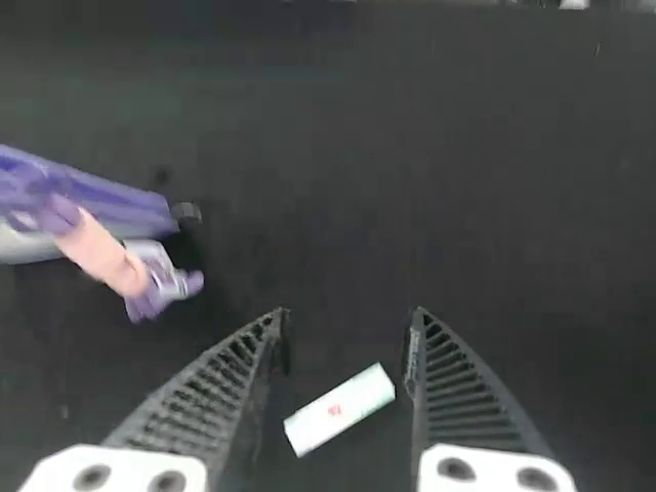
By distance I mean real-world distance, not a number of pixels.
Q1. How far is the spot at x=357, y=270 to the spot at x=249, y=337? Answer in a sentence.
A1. From the spot at x=357, y=270 to the spot at x=249, y=337 it is 179 mm.

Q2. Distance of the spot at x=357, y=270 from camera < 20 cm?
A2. no

